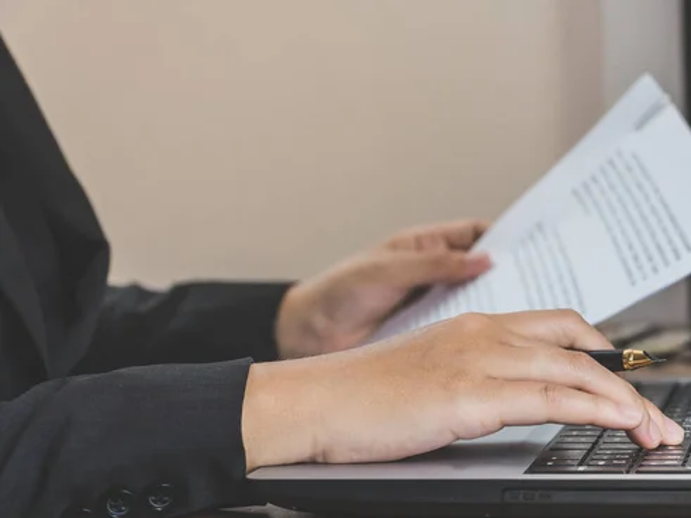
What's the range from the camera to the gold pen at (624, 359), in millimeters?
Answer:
Roughly 1012 mm.
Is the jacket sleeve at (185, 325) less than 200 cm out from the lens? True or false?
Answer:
True.
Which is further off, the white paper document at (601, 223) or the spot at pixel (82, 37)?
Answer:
The spot at pixel (82, 37).
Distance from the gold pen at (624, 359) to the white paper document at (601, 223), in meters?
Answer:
Roughly 0.219 m.
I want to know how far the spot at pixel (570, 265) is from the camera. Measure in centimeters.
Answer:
Roughly 120.9 cm.
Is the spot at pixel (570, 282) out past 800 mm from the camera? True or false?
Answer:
True.
